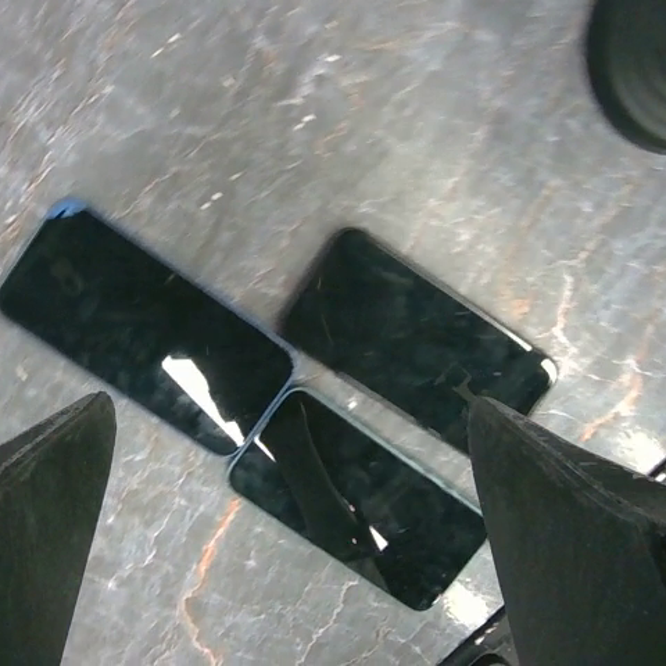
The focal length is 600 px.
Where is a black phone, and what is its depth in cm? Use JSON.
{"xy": [383, 325], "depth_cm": 31.9}
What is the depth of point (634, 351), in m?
0.34
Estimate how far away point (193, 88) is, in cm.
29.5
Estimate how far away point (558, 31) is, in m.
0.31
